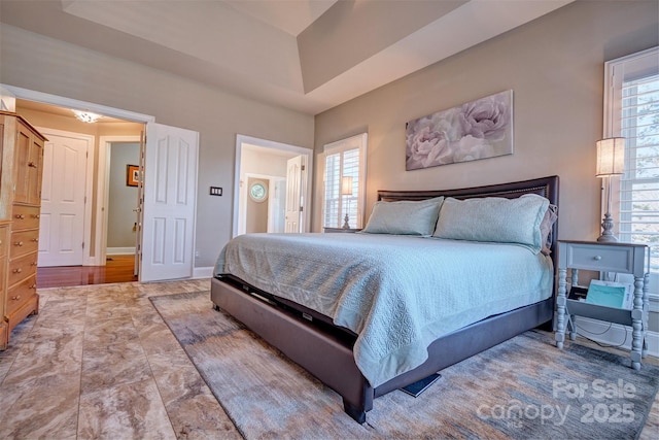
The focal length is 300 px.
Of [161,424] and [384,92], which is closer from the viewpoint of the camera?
[161,424]

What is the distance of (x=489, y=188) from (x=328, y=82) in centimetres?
249

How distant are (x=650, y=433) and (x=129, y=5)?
488 cm

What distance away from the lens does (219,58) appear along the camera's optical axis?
3.64 metres

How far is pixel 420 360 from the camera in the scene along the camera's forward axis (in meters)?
1.23

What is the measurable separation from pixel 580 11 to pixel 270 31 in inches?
127

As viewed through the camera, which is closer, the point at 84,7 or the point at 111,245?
the point at 84,7

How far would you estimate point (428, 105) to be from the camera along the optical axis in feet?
11.9

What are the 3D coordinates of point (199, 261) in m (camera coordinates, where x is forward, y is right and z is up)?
(4.32, -1.87, -0.59)

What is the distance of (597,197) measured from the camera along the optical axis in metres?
2.36

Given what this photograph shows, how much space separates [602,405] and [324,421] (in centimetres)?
133

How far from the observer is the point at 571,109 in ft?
8.28

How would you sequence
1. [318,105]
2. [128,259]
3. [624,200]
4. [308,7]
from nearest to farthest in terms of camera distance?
[624,200], [308,7], [318,105], [128,259]

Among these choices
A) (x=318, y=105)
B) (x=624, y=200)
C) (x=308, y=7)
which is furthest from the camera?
(x=318, y=105)

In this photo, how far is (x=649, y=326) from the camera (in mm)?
2098

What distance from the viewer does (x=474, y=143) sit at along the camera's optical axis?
3.16 metres

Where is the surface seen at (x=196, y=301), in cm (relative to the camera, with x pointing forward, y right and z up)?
(303, -134, -82)

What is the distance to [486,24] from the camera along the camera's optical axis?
9.19ft

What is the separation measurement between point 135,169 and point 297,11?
16.5 feet

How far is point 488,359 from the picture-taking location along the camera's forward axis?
6.24 ft

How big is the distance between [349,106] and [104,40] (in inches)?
123

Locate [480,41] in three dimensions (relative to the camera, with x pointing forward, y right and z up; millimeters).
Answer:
(3092, 1551, 1832)

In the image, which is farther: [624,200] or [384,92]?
[384,92]
